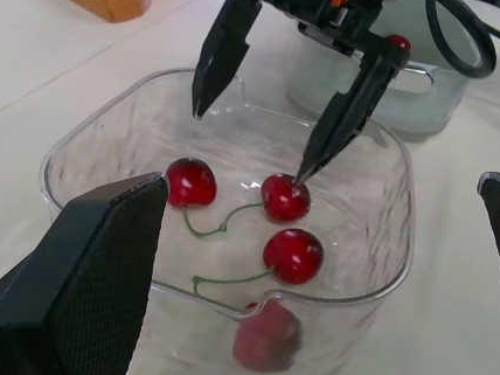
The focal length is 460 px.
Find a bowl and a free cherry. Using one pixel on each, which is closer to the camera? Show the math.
Bowl: at (361, 216), depth ≈ 31.2 cm
Free cherry: at (294, 252), depth ≈ 24.4 cm
Comparison: 24.4 < 31.2
Closer: free cherry
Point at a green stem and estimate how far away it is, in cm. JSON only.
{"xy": [224, 226], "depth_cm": 28.1}
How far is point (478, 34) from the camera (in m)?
0.200
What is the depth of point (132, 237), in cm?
7.9
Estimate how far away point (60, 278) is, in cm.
6.0
